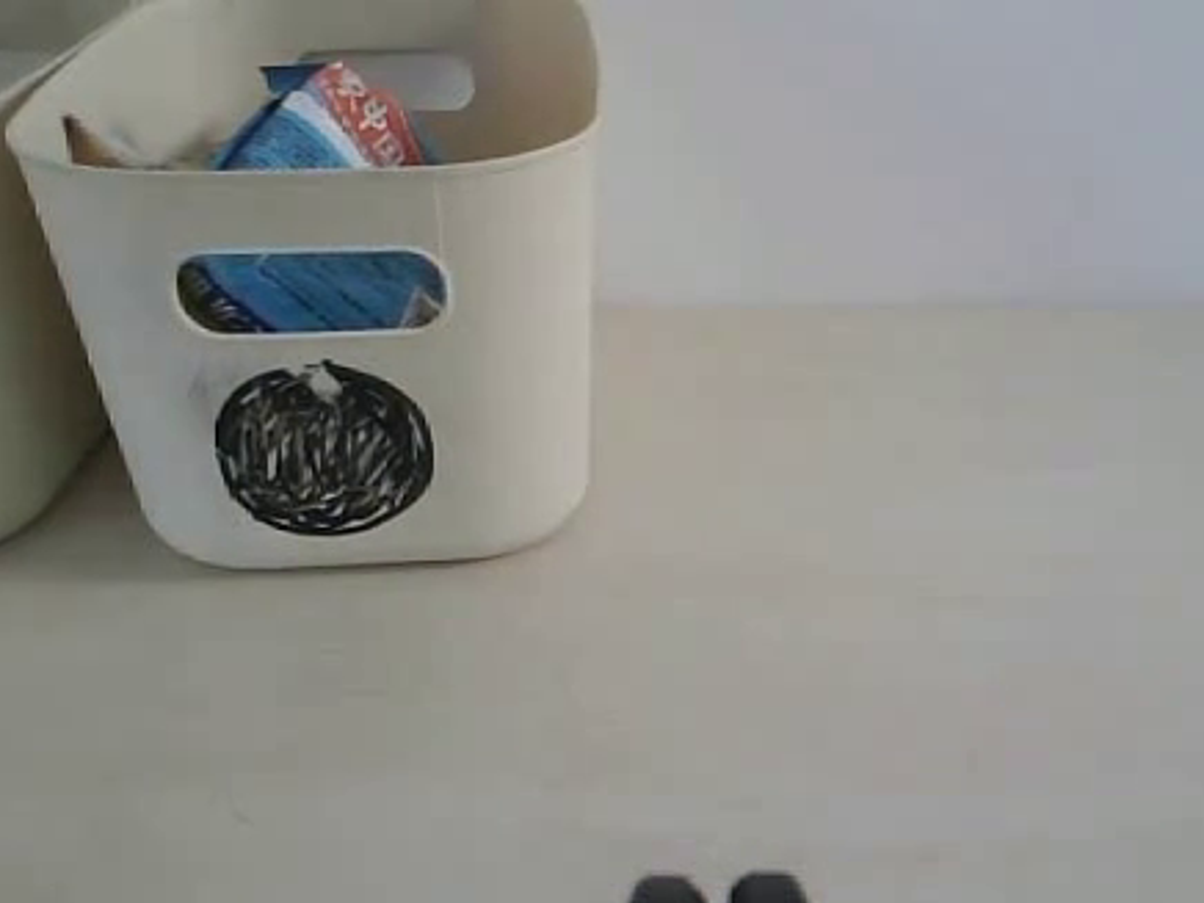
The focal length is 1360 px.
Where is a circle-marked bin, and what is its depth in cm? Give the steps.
Position in the image: (459, 412)
Opposite edges: (67, 284), (589, 284)
Apparent size = 589 - 67 = 522 px
True size ~ 15.6 cm
Depth = focal length * true size / apparent size = 1360 * 15.6 / 522 = 40.6 cm
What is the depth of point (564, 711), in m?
0.415
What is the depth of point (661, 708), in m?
0.417
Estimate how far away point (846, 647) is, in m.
0.443
